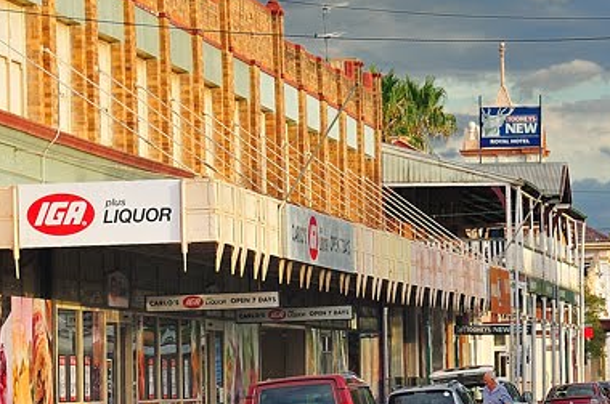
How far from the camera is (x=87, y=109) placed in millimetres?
37289

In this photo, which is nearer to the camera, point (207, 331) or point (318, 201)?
point (207, 331)

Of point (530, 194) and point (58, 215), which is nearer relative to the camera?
point (58, 215)

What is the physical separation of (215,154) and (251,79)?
161 inches

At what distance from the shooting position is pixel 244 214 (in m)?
33.7

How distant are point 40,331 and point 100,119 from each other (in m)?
6.00

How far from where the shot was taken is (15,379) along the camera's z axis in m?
32.4

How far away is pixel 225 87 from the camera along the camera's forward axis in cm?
4658

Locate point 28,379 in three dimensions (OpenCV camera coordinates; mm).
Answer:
(-4371, 2800, 33061)

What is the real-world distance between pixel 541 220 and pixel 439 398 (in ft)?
118

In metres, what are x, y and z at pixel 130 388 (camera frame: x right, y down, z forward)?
(-3.26, 3.50, 39.11)

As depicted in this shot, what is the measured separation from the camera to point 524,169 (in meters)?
78.0

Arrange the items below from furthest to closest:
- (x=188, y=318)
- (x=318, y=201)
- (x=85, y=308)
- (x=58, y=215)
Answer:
(x=318, y=201) > (x=188, y=318) > (x=85, y=308) > (x=58, y=215)

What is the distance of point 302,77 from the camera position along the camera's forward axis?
56.0m

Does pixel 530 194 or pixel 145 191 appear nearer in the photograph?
pixel 145 191

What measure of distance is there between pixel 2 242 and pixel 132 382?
9.21m

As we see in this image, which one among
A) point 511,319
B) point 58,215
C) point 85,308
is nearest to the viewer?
point 58,215

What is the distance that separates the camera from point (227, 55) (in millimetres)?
46920

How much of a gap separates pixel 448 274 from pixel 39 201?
2431cm

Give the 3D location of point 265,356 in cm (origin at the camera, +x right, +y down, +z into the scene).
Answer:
(-101, 400, 5392)

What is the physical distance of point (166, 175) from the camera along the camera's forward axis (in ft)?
135

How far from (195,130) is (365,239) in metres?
4.26

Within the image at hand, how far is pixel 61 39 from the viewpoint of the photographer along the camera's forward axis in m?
36.7
